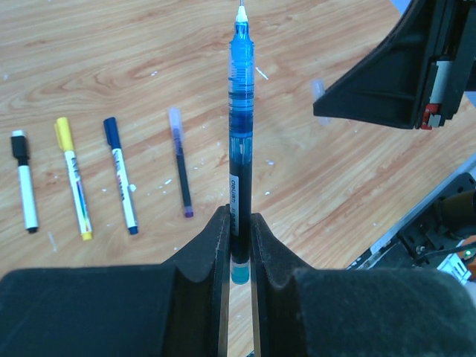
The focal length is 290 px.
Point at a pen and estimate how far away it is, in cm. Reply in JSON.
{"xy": [62, 126], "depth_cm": 32.0}
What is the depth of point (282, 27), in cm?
47.8
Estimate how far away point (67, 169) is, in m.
0.317
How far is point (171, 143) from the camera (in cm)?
36.1
